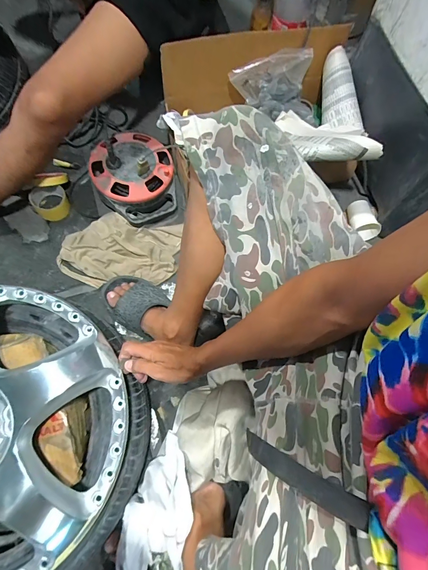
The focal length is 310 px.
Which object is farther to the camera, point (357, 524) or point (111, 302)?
point (111, 302)

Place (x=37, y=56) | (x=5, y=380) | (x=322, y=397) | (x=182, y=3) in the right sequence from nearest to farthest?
(x=322, y=397), (x=5, y=380), (x=182, y=3), (x=37, y=56)

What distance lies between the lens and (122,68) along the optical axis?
64.9 centimetres

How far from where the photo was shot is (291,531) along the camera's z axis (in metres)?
0.296

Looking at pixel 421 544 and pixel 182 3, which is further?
pixel 182 3

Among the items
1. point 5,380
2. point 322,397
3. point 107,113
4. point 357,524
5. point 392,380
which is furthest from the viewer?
point 107,113

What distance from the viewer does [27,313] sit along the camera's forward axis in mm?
559

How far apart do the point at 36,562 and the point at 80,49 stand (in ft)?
2.773

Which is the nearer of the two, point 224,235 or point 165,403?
point 224,235

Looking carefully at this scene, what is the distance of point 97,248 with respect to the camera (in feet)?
2.473

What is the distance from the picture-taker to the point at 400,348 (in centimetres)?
23.9

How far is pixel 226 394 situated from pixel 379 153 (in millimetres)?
584

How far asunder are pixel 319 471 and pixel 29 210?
88.3 cm

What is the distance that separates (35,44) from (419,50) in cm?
111.0

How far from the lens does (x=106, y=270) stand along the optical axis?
2.474ft

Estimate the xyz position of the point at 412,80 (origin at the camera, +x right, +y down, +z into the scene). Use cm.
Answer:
(38.4, -39.5, 59.5)

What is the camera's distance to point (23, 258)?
0.779 meters

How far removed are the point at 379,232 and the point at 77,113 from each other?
77.0 cm

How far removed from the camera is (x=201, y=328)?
2.387ft

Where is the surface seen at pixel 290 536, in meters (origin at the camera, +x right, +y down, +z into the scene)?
(0.073, 0.239, 0.294)

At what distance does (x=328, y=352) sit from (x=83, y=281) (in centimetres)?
60.1

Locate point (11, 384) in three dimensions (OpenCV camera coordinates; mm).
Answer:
(-291, 142, 443)

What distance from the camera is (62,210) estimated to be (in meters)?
0.817
